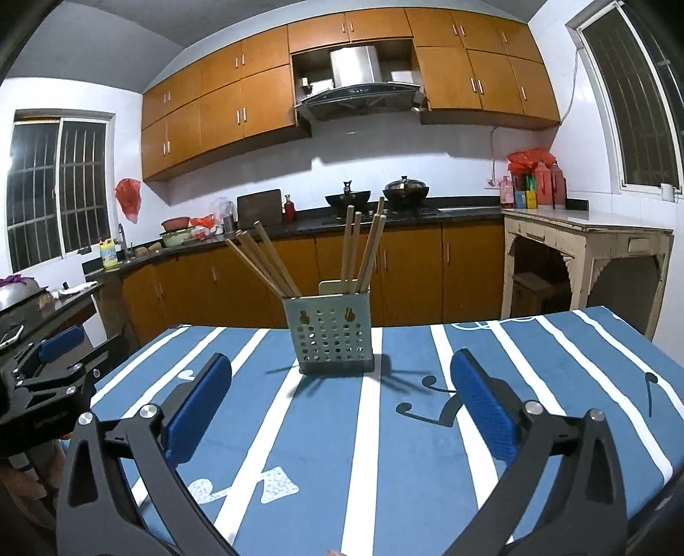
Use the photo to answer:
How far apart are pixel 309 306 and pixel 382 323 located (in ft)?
4.394

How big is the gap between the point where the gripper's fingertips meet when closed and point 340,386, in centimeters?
28.9

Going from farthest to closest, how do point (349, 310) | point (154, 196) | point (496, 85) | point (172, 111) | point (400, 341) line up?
point (154, 196) > point (172, 111) > point (496, 85) > point (400, 341) > point (349, 310)

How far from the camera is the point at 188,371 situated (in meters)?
0.440

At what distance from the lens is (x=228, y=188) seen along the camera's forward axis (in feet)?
6.951

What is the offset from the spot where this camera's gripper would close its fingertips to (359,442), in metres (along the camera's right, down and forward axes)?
(0.021, 0.161, 0.144)

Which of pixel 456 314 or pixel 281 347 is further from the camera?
pixel 456 314

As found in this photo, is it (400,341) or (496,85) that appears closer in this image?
(400,341)

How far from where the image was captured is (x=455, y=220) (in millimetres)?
1389

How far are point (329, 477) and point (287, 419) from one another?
11.6cm

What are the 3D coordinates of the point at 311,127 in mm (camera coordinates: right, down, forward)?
(-247, -1207, 1874)

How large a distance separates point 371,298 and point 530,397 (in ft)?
4.418

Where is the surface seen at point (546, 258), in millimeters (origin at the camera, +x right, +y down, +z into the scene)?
(1306, -119, 1312)

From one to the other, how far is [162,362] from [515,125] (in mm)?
2519

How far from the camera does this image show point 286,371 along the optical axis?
43.4cm

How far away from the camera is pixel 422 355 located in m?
0.438

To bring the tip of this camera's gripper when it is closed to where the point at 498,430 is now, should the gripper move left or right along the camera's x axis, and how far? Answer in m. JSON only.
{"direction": "right", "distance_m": 0.050}

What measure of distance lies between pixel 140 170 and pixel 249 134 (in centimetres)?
126.5

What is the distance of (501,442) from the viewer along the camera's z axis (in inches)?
2.40

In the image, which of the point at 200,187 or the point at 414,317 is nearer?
the point at 414,317

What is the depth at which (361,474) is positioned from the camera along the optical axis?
225mm

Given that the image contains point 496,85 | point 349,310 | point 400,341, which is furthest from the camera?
point 496,85

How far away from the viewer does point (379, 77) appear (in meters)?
1.421

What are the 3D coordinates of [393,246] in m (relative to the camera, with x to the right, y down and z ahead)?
(0.301, -0.181, 1.494)

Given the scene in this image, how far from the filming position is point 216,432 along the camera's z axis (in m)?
0.291

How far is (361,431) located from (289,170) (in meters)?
2.068

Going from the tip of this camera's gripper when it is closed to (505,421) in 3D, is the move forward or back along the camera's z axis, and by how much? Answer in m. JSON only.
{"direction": "back", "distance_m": 0.067}
